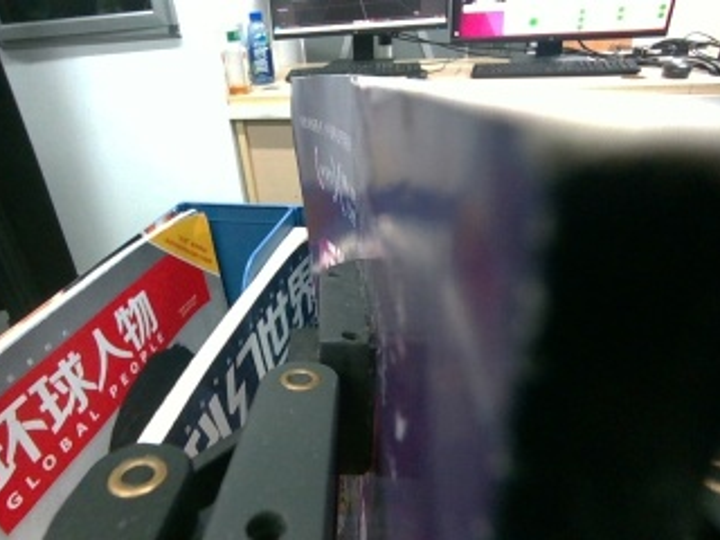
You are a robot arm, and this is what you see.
<question>Is the red-titled magazine at pixel (x=73, y=406) at less than 0.1 m from the camera?
A: Yes
B: No</question>
<answer>B</answer>
<question>Is pixel (x=66, y=194) at less than 3 m from the camera?
A: Yes
B: No</question>
<answer>A</answer>
<question>Is pixel (x=122, y=145) at less than 0.8 m from the camera?
A: No
B: Yes</question>
<answer>A</answer>
